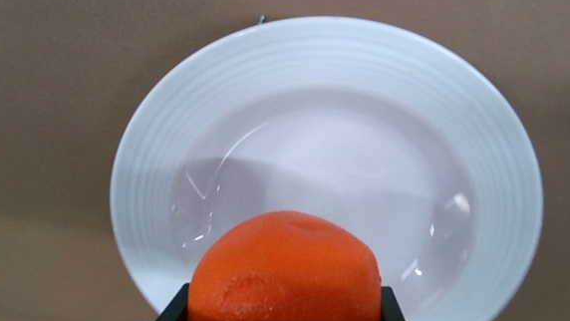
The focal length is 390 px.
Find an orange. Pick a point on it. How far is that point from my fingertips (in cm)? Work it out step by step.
Where the fingertips would meet: pixel (287, 314), depth ≈ 16.4 cm
Orange: pixel (284, 309), depth ≈ 11.7 cm
Ahead = object depth - fingertip depth = 11.7 - 16.4 = -4.7 cm
Right of the fingertips ≈ 0.2 cm
Down from the fingertips ≈ -2.0 cm
Straight-line distance = √(ahead² + right² + down²) = √((-4.7)² + 0.2² + (-2.0)²) = 5.1 cm
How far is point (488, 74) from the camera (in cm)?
19.2
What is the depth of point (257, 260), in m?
0.125
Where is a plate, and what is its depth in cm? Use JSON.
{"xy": [488, 184], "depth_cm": 18.7}
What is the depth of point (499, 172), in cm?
18.3
